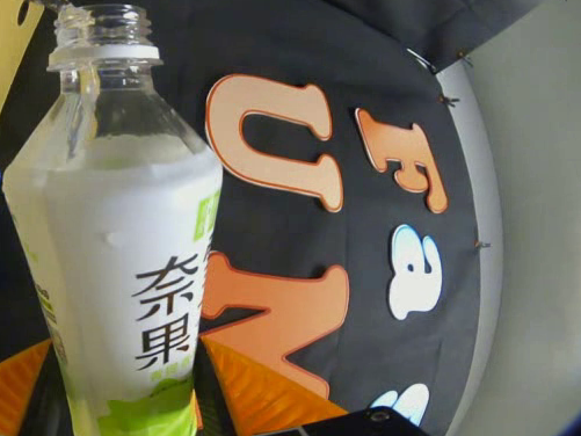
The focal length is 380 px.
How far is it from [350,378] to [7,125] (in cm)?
81.2

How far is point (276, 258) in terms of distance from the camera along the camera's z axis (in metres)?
0.628

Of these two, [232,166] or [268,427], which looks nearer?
[268,427]

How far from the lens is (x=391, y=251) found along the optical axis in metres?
0.836

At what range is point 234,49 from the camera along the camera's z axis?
2.261 ft

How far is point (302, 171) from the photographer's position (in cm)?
71.3

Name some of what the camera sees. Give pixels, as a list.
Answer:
- clear water bottle [122, 249]

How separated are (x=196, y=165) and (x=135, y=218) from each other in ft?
0.060

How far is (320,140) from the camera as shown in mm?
770

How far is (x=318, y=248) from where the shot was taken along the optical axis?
0.687m

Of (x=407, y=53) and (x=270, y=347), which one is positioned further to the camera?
(x=407, y=53)

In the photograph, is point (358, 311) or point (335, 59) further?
point (335, 59)

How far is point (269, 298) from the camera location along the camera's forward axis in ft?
1.966

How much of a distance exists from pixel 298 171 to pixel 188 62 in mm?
311

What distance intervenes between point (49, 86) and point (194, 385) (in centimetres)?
56.8

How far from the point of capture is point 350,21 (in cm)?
95.1

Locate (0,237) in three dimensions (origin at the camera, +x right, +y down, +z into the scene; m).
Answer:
(-0.400, 0.043, 0.408)

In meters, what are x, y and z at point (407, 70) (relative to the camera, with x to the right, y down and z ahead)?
(0.447, -0.519, 1.138)
